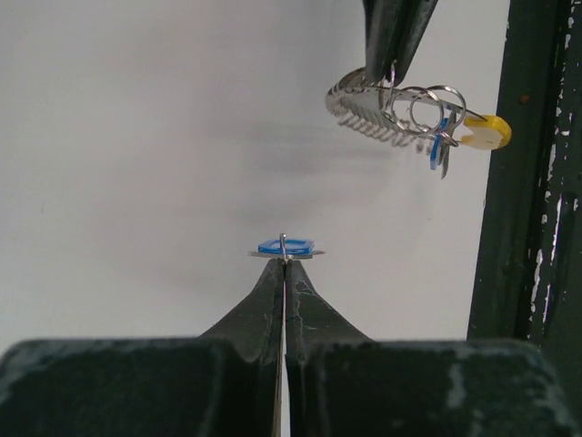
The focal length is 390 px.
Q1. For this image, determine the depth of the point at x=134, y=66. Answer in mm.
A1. 460 millimeters.

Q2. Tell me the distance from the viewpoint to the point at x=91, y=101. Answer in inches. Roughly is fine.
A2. 19 inches.

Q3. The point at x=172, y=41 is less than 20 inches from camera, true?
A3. Yes.

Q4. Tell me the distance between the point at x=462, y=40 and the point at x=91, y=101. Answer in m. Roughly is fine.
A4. 0.42 meters.

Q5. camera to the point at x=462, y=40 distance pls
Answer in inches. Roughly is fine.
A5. 13 inches.

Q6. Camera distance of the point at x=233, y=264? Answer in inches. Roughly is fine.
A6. 16 inches.

